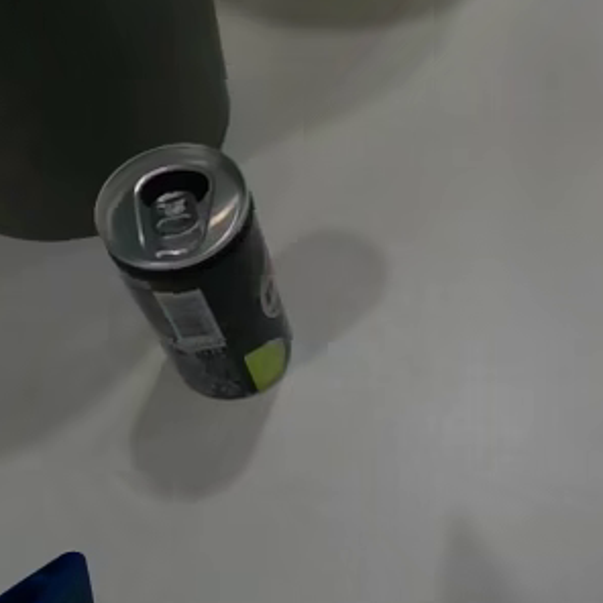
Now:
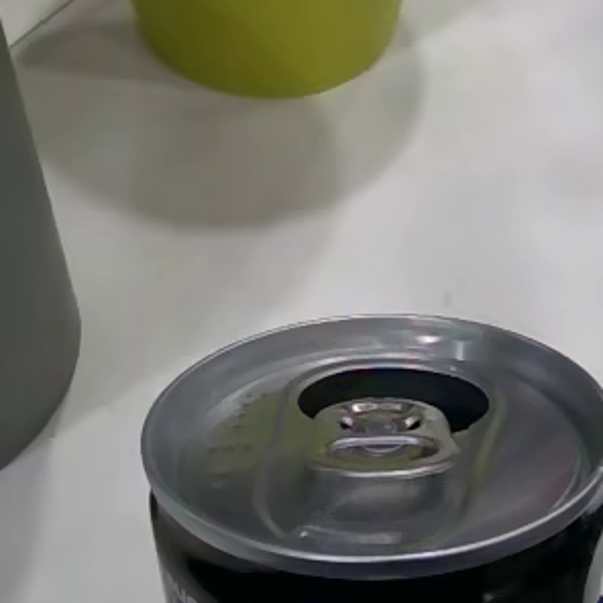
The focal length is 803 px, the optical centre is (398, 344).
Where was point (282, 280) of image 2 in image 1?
[399, 68]
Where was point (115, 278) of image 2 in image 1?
[259, 69]
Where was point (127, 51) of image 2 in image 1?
out of view
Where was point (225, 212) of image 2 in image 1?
[350, 18]
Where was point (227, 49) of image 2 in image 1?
out of view
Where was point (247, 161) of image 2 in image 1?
out of view
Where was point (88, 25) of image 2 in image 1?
out of view
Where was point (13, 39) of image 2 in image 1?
out of view
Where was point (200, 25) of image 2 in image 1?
out of view
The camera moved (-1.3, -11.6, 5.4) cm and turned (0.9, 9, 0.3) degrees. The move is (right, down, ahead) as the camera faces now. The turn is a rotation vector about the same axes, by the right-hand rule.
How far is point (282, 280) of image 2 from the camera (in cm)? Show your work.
Match in image 1: (399, 68)
Lens distortion: small
Corrected for the turn = (399, 68) rotated by (-0.9, -9, -0.3) degrees = (271, 79)
Disparity in y = 79 - 280 = -201 px
Pixels from centre = 79 - 344 = -265 px
Depth = (focal length * move down - pixels from centre * move ahead) / disparity = (803 * (-11.6) - (-265) * 5.4) / (-201) = (-9314.8 - (-1431)) / (-201) = -7883.8 / (-201) = 39.2 cm
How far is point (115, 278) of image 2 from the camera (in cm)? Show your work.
Match in image 1: (259, 69)
Lens distortion: small
Corrected for the turn = (259, 69) rotated by (-0.9, -9, -0.3) degrees = (124, 73)
Disparity in y = 73 - 278 = -205 px
Pixels from centre = 73 - 344 = -271 px
Depth = (focal length * move down - pixels from centre * move ahead) / disparity = (803 * (-11.6) - (-271) * 5.4) / (-205) = (-9314.8 - (-1463.4)) / (-205) = -7851.4 / (-205) = 38.3 cm
